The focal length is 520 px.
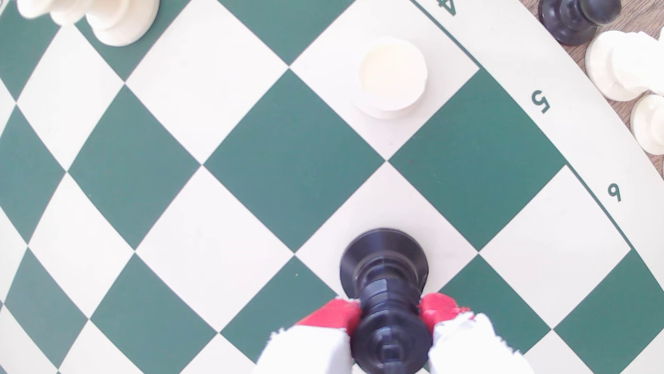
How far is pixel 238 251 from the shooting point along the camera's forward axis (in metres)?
0.144

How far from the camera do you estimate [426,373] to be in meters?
0.144

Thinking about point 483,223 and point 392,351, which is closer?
point 392,351

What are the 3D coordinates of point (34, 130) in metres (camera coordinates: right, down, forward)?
(-0.103, -0.020, 0.144)

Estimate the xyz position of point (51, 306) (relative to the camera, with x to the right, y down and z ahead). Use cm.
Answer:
(-10.4, 4.2, 15.5)

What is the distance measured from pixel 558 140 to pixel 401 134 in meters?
0.044

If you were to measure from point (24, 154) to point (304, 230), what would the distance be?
4.12 inches

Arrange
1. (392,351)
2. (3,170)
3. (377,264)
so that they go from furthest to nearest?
(3,170), (377,264), (392,351)

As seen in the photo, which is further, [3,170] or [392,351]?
[3,170]

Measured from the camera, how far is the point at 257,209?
0.141 meters

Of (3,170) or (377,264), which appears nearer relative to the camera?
(377,264)

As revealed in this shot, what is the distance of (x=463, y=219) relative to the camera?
13.6cm

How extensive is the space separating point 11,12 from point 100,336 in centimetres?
12.5

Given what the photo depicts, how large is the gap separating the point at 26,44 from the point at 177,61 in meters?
0.067

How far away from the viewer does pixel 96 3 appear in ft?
0.366

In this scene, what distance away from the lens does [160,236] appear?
14.5cm

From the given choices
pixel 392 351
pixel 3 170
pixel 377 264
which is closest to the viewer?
pixel 392 351

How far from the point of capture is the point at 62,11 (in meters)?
0.099

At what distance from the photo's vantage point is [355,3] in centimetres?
12.9

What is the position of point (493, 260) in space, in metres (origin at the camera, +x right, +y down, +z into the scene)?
(0.045, 0.020, 0.137)

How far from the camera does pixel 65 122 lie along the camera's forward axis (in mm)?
142

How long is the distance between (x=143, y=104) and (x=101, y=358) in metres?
0.090
